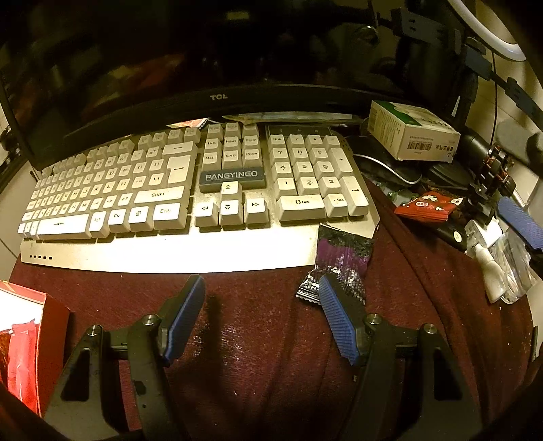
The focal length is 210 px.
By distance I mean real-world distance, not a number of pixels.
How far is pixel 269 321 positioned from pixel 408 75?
1.025 ft

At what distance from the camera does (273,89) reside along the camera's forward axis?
7.68 inches

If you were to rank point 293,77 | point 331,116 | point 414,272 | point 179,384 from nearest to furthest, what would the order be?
point 179,384 → point 414,272 → point 293,77 → point 331,116

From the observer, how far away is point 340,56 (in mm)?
162

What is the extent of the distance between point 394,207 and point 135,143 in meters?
0.285

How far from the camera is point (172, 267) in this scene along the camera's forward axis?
0.462 ft

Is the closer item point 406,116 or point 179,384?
point 179,384

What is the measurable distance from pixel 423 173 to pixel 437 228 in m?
0.084

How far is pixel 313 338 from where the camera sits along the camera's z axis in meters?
0.108

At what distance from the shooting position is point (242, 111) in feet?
0.699

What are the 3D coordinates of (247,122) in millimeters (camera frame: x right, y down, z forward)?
(-14, -102, 198)

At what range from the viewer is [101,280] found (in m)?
0.132

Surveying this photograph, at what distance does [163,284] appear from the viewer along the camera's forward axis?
13.3cm

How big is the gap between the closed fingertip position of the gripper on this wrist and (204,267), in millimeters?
41

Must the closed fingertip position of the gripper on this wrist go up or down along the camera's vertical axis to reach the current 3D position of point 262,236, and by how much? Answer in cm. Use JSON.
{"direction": "up", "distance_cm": 2.4}

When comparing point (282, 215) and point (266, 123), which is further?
point (266, 123)

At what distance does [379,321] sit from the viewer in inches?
2.69

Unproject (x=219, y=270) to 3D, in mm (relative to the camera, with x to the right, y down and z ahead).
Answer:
(-29, 33, 140)

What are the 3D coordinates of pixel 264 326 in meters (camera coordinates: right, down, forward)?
(0.002, 0.062, 0.115)

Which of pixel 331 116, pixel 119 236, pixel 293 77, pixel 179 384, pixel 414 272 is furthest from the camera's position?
pixel 331 116

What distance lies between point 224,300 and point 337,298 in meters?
0.072

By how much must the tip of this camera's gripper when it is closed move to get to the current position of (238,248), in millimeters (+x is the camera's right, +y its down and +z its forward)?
(-16, -16, 18)

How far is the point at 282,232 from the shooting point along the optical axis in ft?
0.510

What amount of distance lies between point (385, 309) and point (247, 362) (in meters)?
0.096

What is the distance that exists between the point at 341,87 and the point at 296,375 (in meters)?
0.272

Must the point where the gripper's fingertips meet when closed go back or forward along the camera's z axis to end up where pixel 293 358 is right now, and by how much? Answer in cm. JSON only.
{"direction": "back", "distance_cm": 3.0}
